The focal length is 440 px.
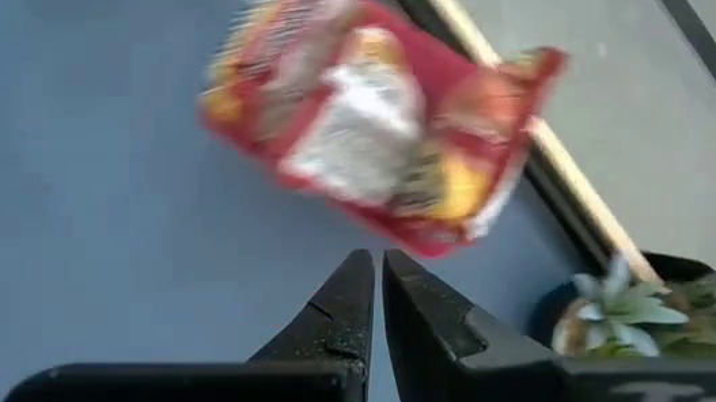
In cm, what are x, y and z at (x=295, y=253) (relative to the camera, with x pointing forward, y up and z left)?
(34.9, -4.1, 4.9)

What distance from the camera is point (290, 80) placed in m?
0.252

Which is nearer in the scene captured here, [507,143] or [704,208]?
[507,143]

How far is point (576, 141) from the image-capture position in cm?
131.3

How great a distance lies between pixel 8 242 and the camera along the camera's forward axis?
1.032ft

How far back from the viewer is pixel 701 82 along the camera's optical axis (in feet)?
4.565

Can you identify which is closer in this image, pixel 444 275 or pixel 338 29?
pixel 338 29

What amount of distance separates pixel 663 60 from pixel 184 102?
1.525m

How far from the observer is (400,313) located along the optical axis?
92 mm

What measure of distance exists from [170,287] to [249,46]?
0.632 ft

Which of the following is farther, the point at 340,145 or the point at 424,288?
the point at 340,145

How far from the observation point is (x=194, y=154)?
338 millimetres

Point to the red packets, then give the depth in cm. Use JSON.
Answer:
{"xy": [374, 132], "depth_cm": 25.6}

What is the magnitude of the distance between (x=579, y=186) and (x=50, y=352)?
425 millimetres

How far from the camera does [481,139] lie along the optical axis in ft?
0.798

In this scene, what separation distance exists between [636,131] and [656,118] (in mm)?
80

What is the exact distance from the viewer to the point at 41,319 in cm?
31.7

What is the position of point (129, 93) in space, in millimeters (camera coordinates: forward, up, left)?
(331, 82, 174)
